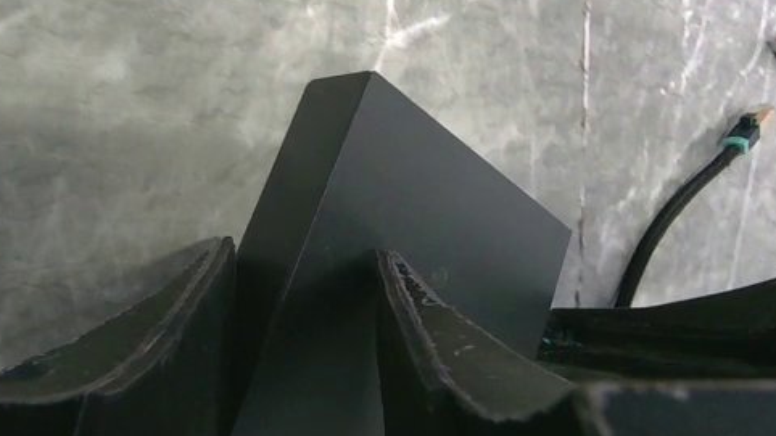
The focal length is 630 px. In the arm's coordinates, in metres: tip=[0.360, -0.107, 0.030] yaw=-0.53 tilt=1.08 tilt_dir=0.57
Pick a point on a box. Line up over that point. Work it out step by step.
Box: at (385, 203)
Spot straight below the gripper: (309, 264)
Gap right in the picture ≈ 0.016 m
Gap up in the picture ≈ 0.014 m
Picture right, in the arm's axes = (cos(yaw), sin(yaw)) = (cos(-0.53), sin(-0.53)) = (0.863, -0.506)
Picture up, in the arm's axes = (-sin(yaw), cos(yaw)) = (0.506, 0.863)
Move = gap right × picture right + gap up × picture up = 0.016 × (0.863, -0.506) + 0.014 × (0.506, 0.863) = (0.021, 0.004) m
New position = tip + move = (0.360, -0.107) + (0.021, 0.004) = (0.381, -0.103) m
Length of the move = √(0.021² + 0.004²) = 0.021 m
Lined up to begin with (within 0.02 m)? 0.021 ≥ 0.02, so no
